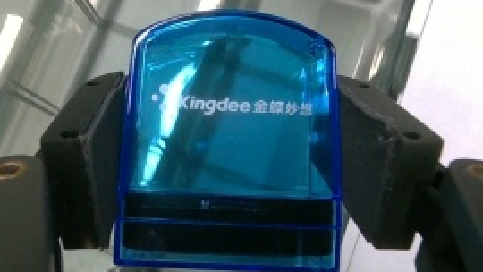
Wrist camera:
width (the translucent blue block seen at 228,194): 4.8cm
